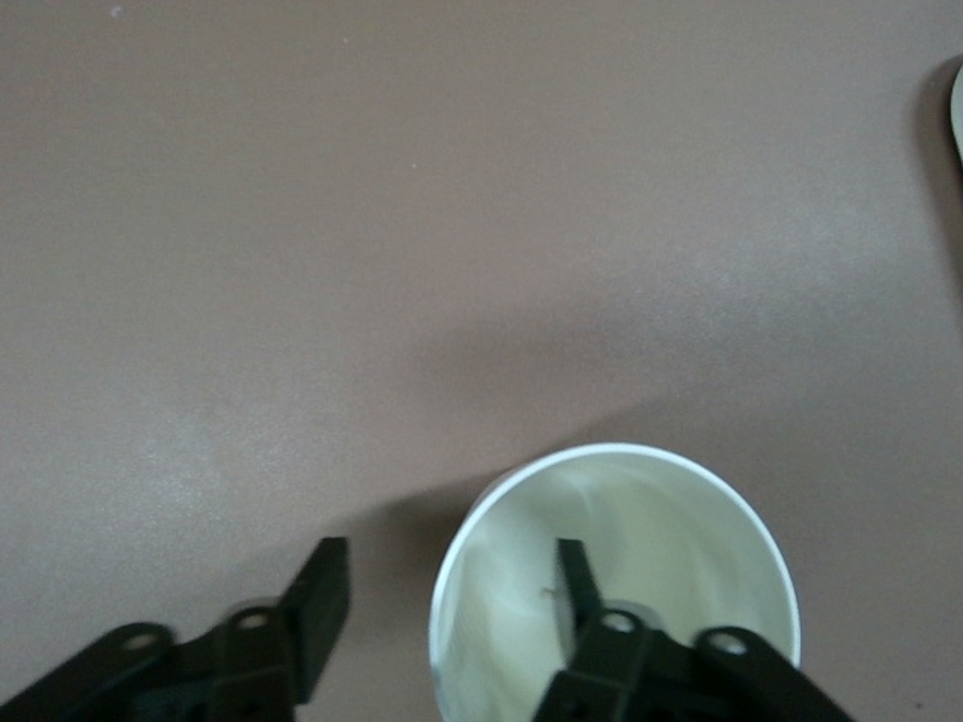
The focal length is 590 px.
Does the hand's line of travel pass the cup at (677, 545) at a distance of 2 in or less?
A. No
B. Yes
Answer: A.
